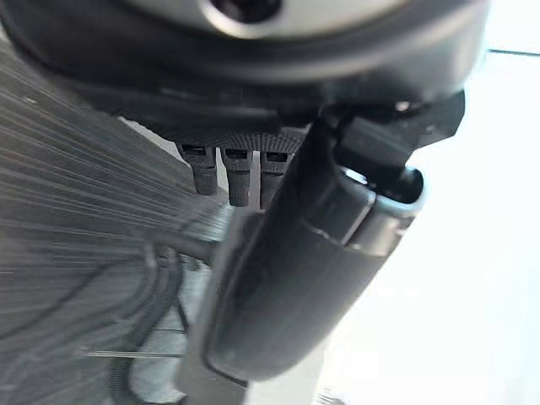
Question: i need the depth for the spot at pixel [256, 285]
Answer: 6.3 centimetres

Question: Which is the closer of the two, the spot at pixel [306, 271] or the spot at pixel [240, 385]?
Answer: The spot at pixel [306, 271]

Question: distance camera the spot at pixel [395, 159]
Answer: 5.4 centimetres

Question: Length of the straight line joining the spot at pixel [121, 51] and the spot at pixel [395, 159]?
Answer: 5.7 centimetres

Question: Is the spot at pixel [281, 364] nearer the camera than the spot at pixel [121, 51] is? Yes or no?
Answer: No

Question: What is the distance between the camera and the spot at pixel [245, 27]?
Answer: 4.2 centimetres

